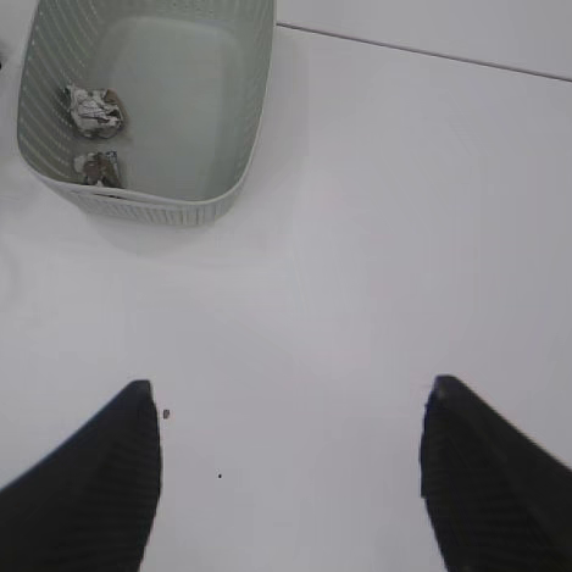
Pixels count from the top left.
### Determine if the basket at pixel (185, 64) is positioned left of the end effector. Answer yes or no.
Yes

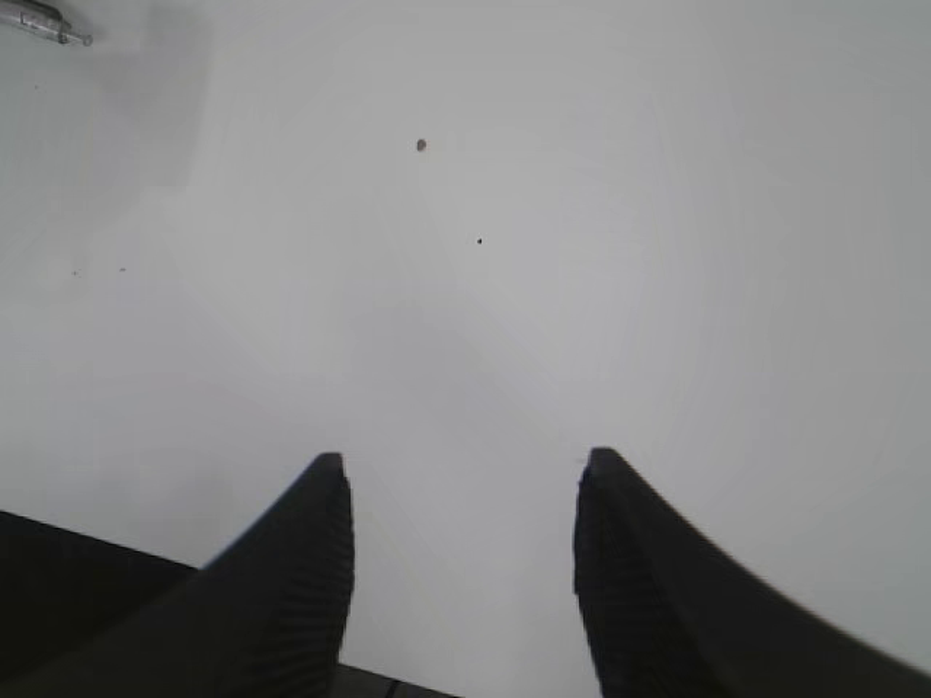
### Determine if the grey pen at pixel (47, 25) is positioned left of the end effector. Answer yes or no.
Yes

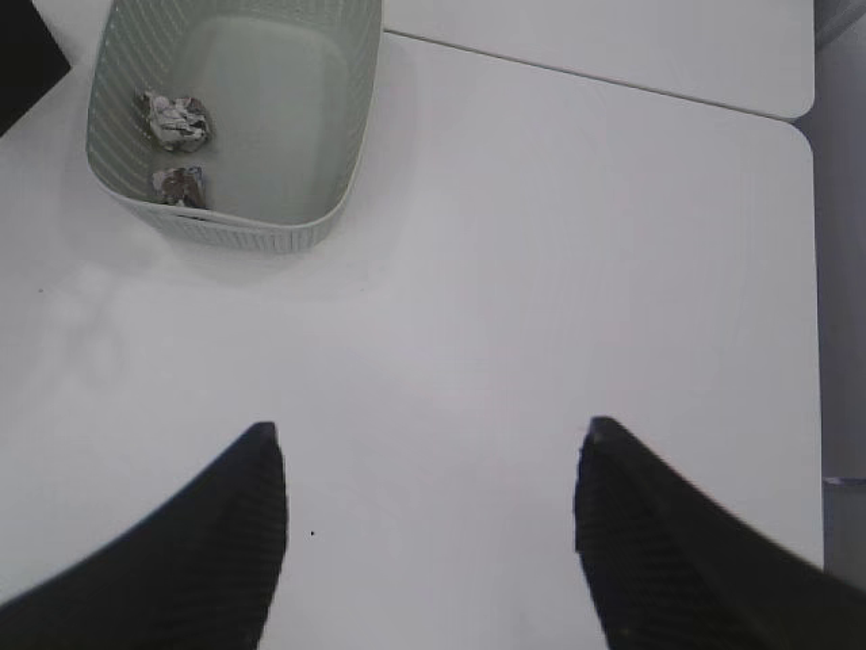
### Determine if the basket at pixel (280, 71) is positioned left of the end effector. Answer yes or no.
Yes

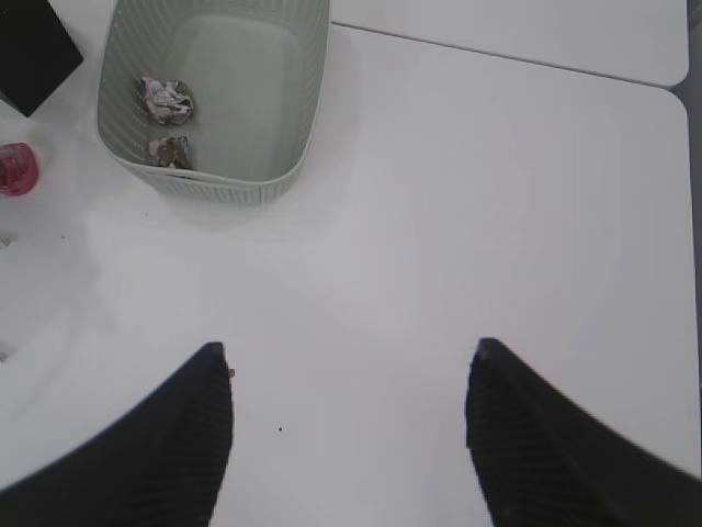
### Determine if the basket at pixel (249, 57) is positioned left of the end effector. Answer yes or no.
Yes

